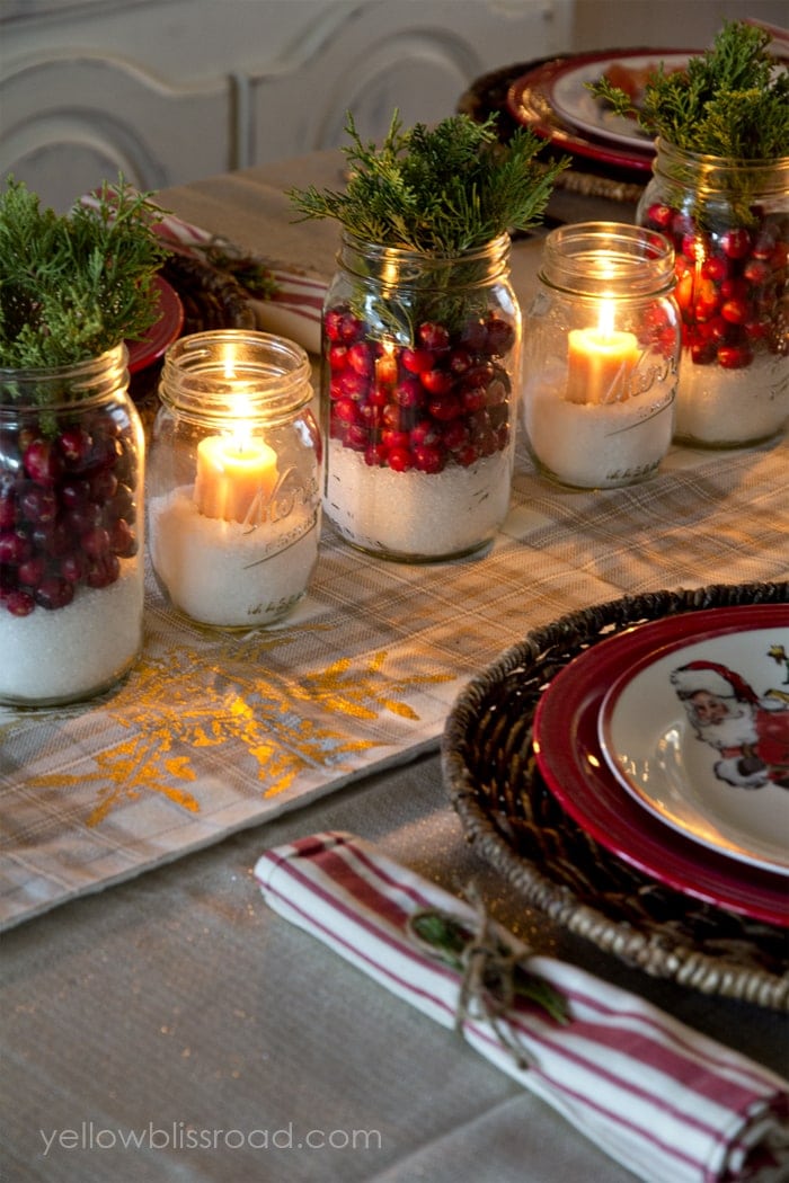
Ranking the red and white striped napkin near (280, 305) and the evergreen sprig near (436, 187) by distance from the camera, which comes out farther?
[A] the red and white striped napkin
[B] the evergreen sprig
A
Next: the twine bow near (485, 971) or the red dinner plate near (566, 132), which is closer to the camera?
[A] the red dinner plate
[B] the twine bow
B
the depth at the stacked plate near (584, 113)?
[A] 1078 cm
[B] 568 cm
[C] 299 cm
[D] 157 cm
D
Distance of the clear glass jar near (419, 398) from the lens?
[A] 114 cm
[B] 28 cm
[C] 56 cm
A
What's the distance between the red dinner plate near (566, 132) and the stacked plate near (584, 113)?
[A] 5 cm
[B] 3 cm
B
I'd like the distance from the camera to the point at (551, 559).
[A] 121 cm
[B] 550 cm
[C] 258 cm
A
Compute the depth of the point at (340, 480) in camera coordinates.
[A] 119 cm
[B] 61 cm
A
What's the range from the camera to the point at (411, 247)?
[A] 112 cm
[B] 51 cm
A
